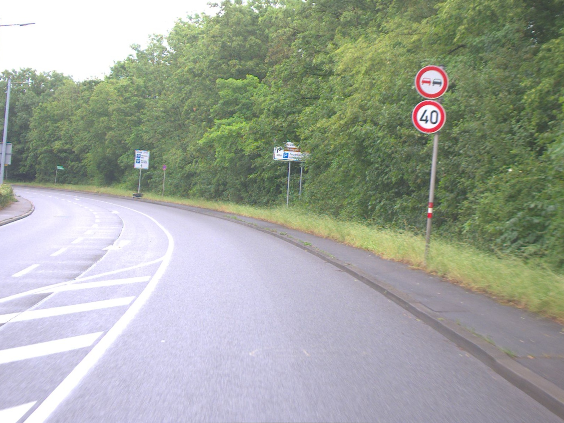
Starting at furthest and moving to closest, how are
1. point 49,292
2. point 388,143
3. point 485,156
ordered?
1. point 388,143
2. point 485,156
3. point 49,292

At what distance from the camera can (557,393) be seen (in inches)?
337

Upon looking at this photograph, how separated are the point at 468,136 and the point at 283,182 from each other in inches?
1506

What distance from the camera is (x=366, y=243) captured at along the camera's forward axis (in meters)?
30.2

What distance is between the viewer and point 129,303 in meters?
15.9

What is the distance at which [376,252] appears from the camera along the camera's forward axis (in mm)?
27347

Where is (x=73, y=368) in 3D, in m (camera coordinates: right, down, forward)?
(-1.75, 1.31, 10.12)

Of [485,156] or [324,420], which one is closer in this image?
[324,420]

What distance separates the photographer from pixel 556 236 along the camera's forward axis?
2159 centimetres

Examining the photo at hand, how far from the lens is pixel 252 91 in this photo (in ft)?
228

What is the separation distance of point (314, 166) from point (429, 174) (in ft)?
81.4

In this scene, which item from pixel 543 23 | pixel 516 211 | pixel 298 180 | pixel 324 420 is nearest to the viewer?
pixel 324 420

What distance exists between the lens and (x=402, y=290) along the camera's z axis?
17.0m

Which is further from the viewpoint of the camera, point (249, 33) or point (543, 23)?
point (249, 33)

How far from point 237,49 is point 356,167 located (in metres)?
35.1

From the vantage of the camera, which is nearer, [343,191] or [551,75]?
[551,75]

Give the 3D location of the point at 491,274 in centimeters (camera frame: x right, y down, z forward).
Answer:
(299, 90, 1723)

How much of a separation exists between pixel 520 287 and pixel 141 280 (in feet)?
22.3

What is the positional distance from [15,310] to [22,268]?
7.19m

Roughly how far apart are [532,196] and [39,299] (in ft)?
33.3

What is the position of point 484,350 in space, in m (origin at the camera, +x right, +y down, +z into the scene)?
(1.83, 1.25, 10.94)

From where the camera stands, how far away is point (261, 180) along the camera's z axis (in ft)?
224

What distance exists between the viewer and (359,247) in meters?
28.7
